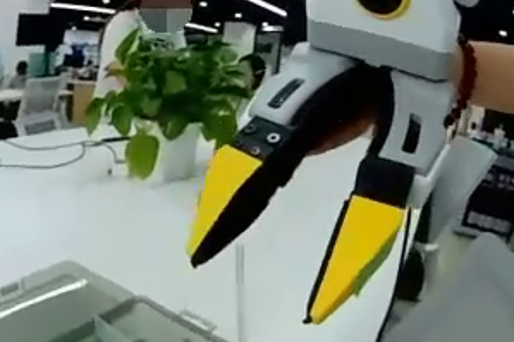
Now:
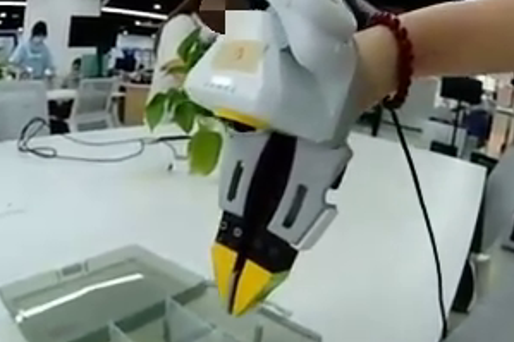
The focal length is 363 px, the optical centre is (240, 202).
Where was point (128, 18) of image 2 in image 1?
[76, 13]
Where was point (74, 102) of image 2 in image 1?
[21, 103]
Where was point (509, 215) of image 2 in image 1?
[459, 202]
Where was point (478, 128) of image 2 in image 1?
hidden
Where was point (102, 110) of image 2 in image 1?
[49, 110]
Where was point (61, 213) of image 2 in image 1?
[2, 227]
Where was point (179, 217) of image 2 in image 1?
[116, 225]
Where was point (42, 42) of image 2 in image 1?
out of view
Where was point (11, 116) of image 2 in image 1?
out of view
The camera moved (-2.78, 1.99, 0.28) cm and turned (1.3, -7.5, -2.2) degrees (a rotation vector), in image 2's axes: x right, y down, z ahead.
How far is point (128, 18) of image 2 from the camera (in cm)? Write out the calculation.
Same point in image 1: (76, 13)
Lens distortion: too large to triangulate
Depth by eye ≈ 539.3 cm
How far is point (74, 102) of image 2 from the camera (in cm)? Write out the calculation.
Same point in image 1: (21, 103)
Lens distortion: too large to triangulate
Depth by eye ≈ 282.1 cm
